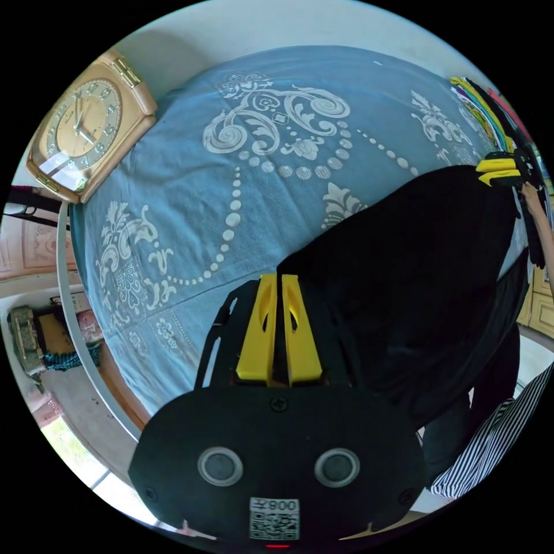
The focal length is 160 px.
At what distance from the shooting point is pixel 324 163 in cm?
15.6

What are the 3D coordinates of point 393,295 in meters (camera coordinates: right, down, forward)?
(0.132, 0.015, 0.160)

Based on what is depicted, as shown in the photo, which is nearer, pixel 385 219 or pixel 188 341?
pixel 385 219

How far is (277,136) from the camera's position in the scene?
156mm

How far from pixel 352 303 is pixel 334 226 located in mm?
87

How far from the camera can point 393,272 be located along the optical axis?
0.16 meters

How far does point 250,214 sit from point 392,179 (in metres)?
0.18

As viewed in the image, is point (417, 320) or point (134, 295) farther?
point (134, 295)

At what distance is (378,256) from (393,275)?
2.9cm

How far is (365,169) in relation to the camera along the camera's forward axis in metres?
0.15

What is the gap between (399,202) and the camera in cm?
14.4

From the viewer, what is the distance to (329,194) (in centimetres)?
16.0

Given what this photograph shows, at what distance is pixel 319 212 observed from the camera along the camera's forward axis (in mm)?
164

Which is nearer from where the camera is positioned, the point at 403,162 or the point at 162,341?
the point at 403,162

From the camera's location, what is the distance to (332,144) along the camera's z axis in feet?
0.49

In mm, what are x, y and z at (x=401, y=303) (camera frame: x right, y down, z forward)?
(141, 24, 154)

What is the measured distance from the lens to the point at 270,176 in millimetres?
165

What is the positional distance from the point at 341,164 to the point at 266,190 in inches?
3.75

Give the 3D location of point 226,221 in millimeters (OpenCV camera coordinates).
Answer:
(-61, -70, 176)

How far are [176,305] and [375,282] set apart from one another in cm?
25.3

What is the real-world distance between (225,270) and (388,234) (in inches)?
7.59
